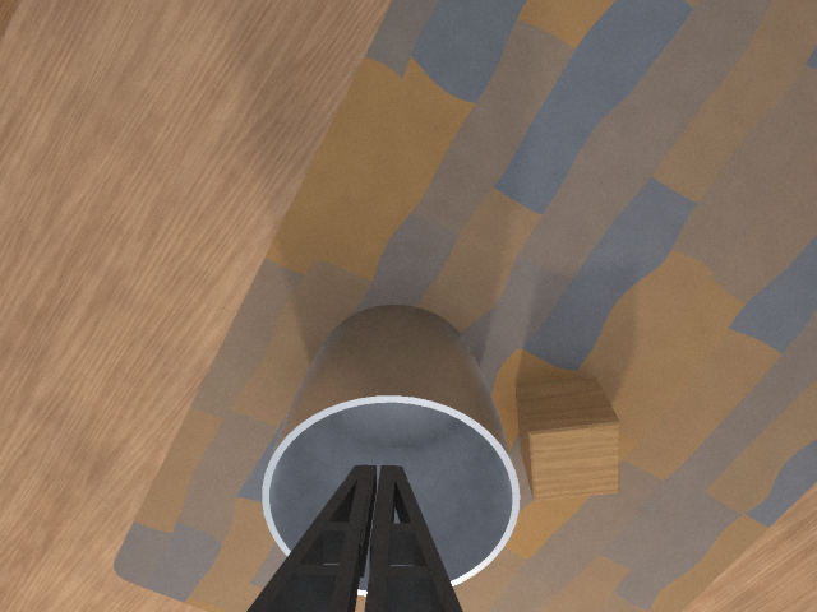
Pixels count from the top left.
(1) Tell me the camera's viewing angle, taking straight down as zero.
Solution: 24°
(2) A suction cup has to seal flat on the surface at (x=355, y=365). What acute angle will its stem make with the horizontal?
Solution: 3°
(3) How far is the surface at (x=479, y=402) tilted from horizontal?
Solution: 88°
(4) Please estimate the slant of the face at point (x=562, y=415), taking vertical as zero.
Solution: 0°
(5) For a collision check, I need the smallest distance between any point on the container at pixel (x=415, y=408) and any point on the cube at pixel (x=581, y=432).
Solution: 0.020m
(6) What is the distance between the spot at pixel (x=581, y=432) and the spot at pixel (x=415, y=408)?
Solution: 0.106m
